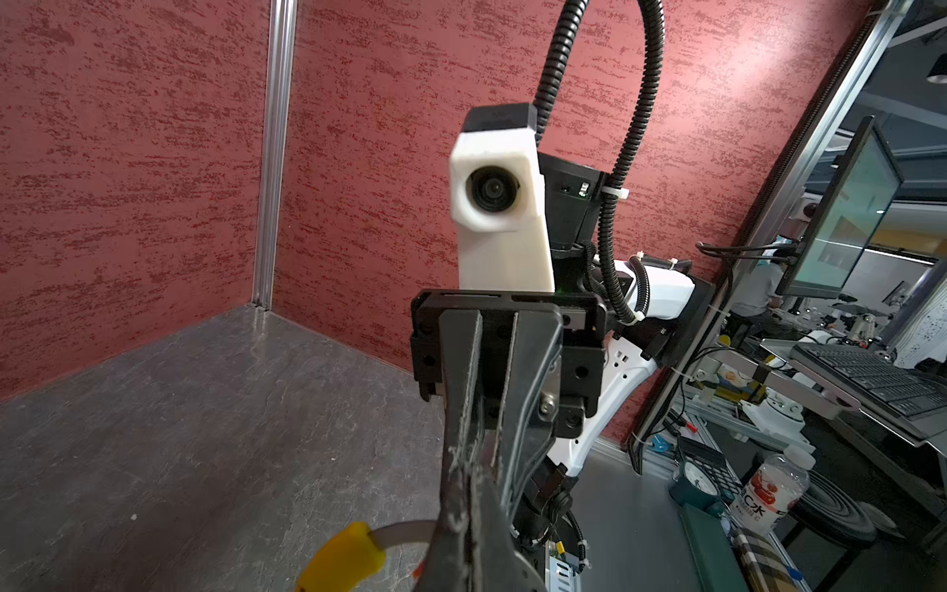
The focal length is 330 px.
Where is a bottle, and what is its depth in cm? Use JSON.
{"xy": [777, 486], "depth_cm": 61.8}
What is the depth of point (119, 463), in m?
0.448
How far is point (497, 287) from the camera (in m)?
0.180
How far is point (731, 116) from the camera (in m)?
0.591
